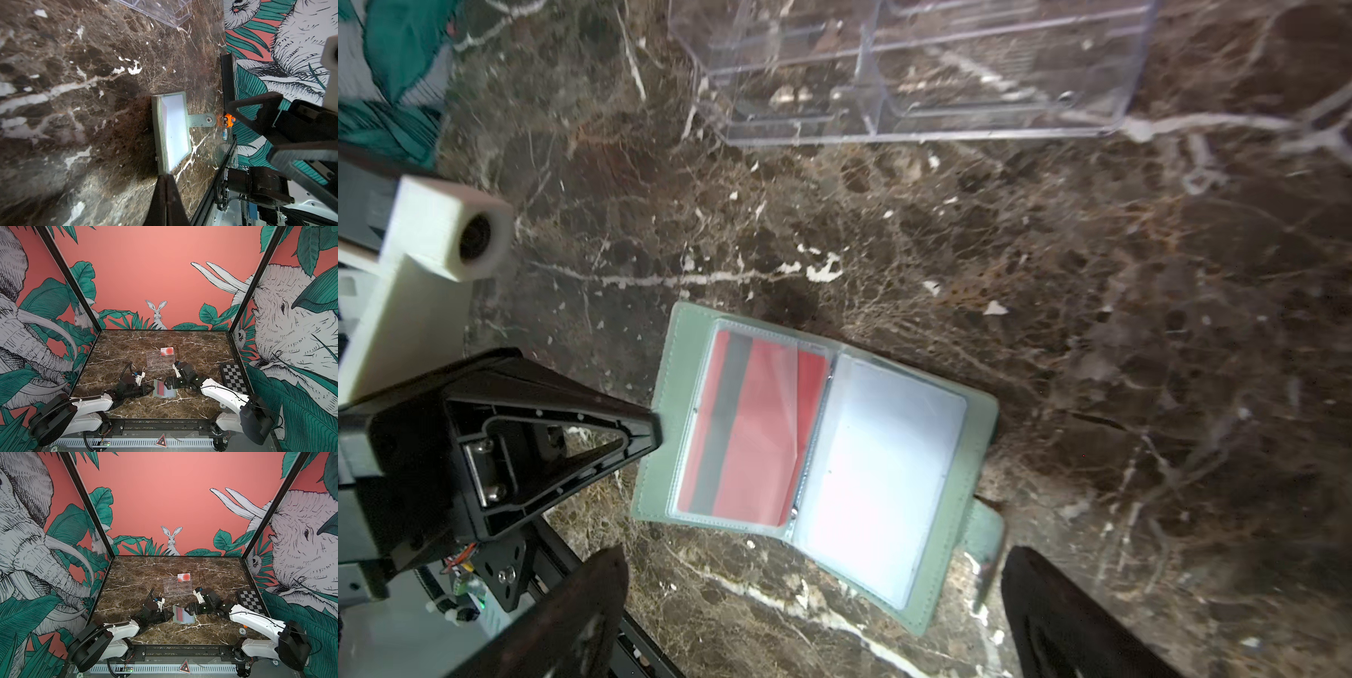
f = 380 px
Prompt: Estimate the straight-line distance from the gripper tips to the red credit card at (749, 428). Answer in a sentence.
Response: From the fingertips, the distance to the red credit card at (749, 428) comes to 9.6 centimetres.

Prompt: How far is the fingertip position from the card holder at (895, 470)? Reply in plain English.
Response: Distance from the fingertips to the card holder at (895, 470): 8.7 centimetres.

